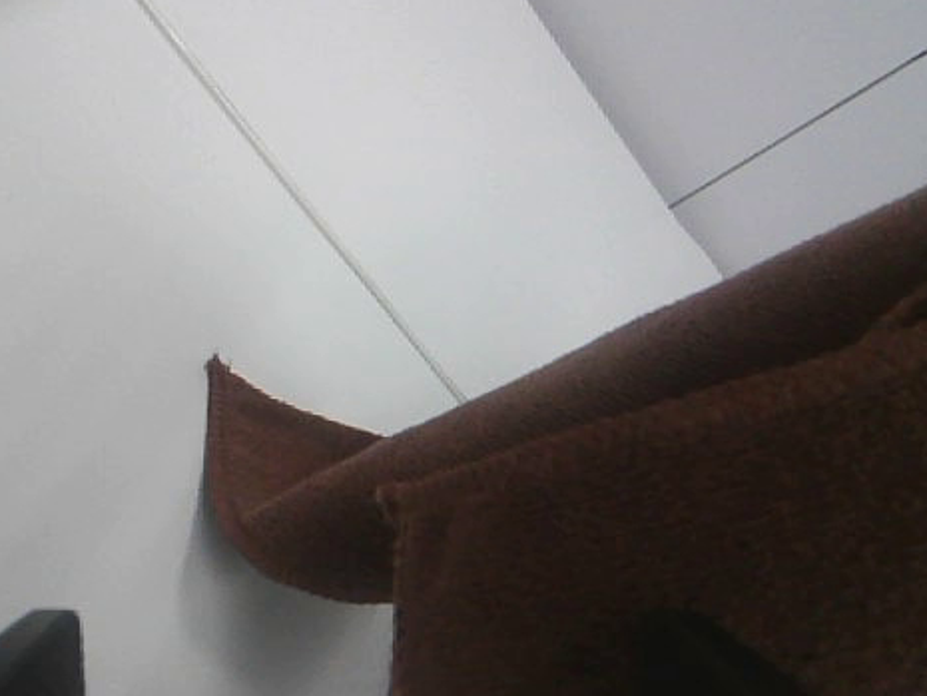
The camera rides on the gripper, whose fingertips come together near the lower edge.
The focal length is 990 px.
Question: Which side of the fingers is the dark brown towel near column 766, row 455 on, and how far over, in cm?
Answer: Right: 4.3 cm

